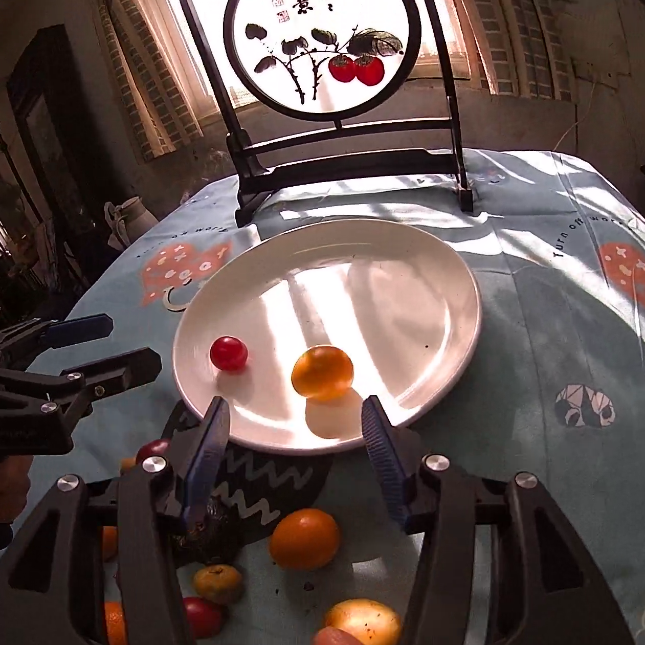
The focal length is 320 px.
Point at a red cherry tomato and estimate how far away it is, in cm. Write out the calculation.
Pixel: (228, 353)
Edge pixels: (209, 349), (247, 359)
Apparent size = √((247 − 209)² + (359 − 349)²) = 39 px
True size ≈ 3.2 cm
Depth = focal length × true size / apparent size = 320 × 3.2 / 39 = 26.3 cm
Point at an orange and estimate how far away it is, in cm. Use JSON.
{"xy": [305, 538], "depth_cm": 13.1}
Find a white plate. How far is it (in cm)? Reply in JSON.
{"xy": [430, 276], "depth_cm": 26.3}
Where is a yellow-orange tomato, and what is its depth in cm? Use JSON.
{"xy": [323, 374], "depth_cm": 19.0}
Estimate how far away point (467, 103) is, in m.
0.699
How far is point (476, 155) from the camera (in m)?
0.448
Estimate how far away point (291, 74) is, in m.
0.360
